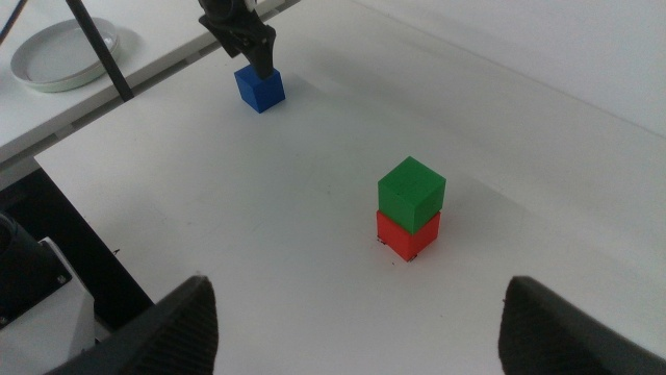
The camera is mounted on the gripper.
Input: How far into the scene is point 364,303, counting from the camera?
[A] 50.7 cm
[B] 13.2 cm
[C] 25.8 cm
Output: A
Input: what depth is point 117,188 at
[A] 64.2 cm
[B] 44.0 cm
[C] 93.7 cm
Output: A
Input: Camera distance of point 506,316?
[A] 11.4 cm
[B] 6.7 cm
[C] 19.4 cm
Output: A
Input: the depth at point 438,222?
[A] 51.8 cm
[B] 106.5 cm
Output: A
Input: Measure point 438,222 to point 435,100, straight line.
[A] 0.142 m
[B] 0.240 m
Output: B
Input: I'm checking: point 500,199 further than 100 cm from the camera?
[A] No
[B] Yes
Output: A
